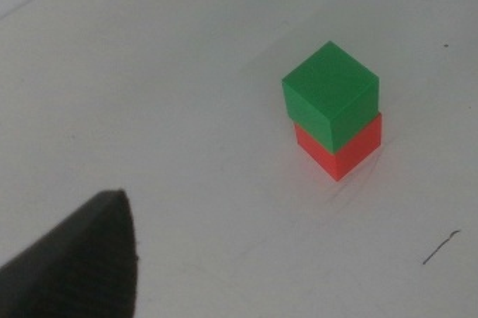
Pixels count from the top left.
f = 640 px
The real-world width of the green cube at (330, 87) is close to 0.067 meters.
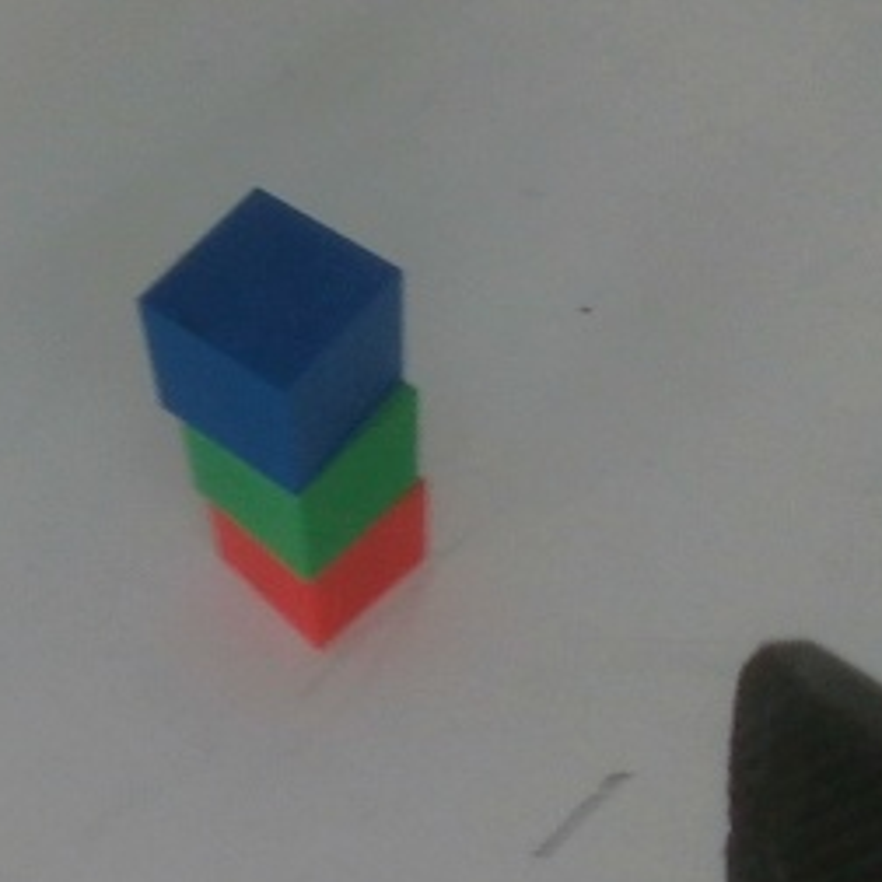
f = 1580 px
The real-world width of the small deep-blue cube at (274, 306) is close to 0.068 meters.
